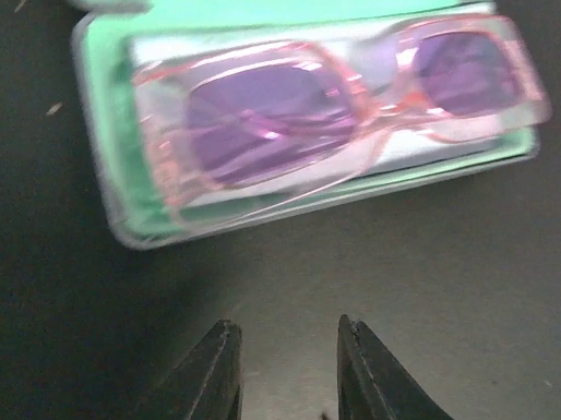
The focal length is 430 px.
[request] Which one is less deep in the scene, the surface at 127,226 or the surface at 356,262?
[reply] The surface at 127,226.
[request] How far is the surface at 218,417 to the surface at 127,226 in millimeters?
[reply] roughly 63 mm
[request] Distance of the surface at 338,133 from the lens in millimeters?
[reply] Roughly 127 mm.
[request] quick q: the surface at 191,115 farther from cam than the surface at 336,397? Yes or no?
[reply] No.
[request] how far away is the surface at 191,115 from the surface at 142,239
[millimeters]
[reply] Somewhere around 37 mm.
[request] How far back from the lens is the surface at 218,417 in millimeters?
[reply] Roughly 72 mm from the viewpoint.
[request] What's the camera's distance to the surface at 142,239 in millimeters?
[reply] 120 mm, roughly.
